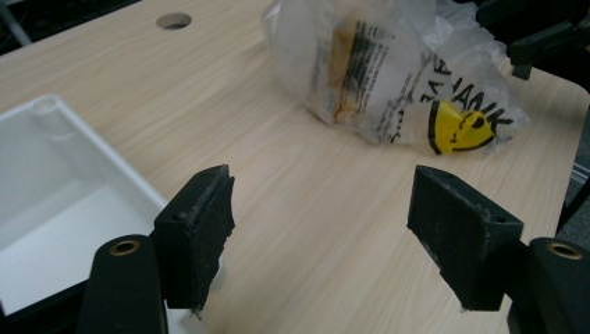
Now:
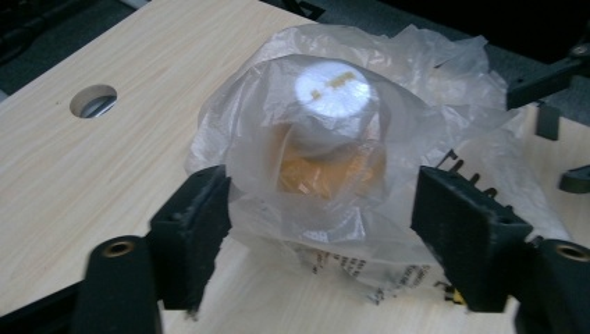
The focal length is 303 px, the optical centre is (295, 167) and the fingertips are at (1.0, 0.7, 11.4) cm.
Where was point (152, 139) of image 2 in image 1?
[217, 46]
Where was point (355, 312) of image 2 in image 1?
[362, 154]
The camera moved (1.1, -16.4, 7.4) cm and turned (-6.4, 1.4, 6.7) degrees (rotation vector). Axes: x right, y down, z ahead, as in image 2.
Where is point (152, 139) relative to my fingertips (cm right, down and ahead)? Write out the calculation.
In image 1: (217, 46)
Lens distortion: small
With the camera's turn undone = (217, 46) rotated by (6.4, -1.4, -6.7) degrees = (188, 15)
Shift in y = 15 - 139 = -124 px
Pixels from centre = 15 - 167 = -152 px
Depth = (focal length · move down - pixels from centre · move ahead) / shift = (303 · (-16.4) - (-152) · 7.4) / (-124) = (-4969.2 - (-1124.8)) / (-124) = -3844.4 / (-124) = 31.0 cm
Right of the camera = (x - centre x) · depth / focal length = (152 - 295) · 31.0 / 303 = -14.6 cm
Down from the camera = (y - centre y) · depth / focal length = (139 - 167) · 31.0 / 303 = -2.9 cm
From the fingertips = (right, down, depth) - fingertips = (-14.6, -2.9, 31.0) - (1.0, 0.7, 11.4) = (-15.6, -3.6, 19.6) cm
If I closed now, would that point be between the fingertips? no
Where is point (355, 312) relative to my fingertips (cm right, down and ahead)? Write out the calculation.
In image 1: (362, 154)
Lens distortion: small
With the camera's turn undone = (362, 154) rotated by (6.4, -1.4, -6.7) degrees = (351, 113)
Shift in y = 113 - 312 = -199 px
Pixels from centre = 113 - 167 = -54 px
Depth = (focal length · move down - pixels from centre · move ahead) / shift = (303 · (-16.4) - (-54) · 7.4) / (-199) = (-4969.2 - (-399.6)) / (-199) = -4569.6 / (-199) = 23.0 cm
Right of the camera = (x - centre x) · depth / focal length = (355 - 295) · 23.0 / 303 = 4.6 cm
Down from the camera = (y - centre y) · depth / focal length = (312 - 167) · 23.0 / 303 = 11.0 cm
From the fingertips = (right, down, depth) - fingertips = (4.6, 11.0, 23.0) - (1.0, 0.7, 11.4) = (3.6, 10.3, 11.6) cm
If I closed now, would that point be between the fingertips? no
